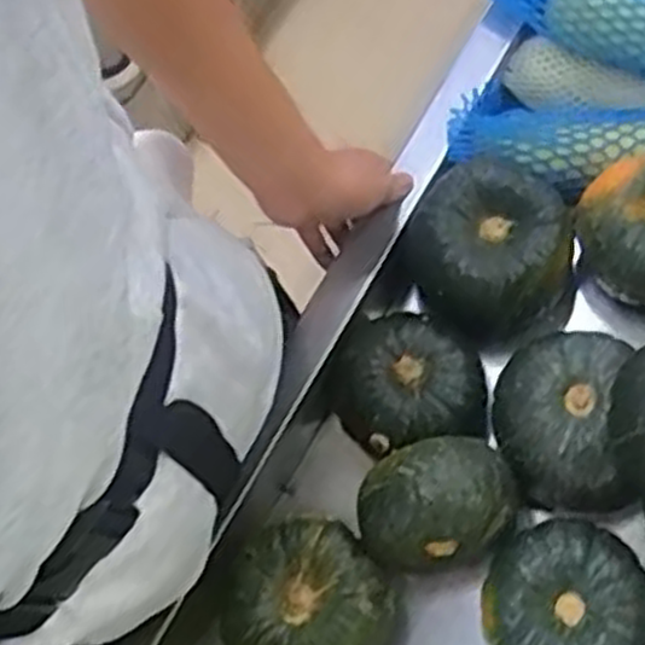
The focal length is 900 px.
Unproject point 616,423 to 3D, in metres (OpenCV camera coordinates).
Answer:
(0.181, 0.062, 0.536)

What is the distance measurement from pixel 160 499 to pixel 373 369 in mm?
208

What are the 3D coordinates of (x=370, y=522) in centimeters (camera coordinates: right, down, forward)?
(3.3, 12.9, 58.8)

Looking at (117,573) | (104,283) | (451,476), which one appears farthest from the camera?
(451,476)

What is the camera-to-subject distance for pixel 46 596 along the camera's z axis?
17.79 inches

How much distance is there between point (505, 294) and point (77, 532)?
1.086 feet

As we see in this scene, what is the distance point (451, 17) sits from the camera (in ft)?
5.899

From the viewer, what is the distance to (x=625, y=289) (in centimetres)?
64.1

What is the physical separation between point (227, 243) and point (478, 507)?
24.1cm

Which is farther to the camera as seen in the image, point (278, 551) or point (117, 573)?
point (278, 551)

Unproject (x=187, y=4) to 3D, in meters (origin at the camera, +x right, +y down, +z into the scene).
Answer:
(-0.071, -0.174, 0.509)

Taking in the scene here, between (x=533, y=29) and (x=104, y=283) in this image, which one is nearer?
(x=104, y=283)

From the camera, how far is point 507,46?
72.4 centimetres

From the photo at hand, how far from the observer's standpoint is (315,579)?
60.7 centimetres

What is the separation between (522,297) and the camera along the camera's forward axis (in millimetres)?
639

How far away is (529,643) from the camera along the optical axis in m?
0.551

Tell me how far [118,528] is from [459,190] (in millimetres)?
336

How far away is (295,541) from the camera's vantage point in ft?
2.013

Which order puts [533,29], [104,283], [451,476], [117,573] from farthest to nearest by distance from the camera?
1. [533,29]
2. [451,476]
3. [117,573]
4. [104,283]

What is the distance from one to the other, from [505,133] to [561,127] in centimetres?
4.5

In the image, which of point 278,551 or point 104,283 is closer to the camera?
point 104,283

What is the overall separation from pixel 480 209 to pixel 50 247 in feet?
1.212

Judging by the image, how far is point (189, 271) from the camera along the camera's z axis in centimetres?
54.1
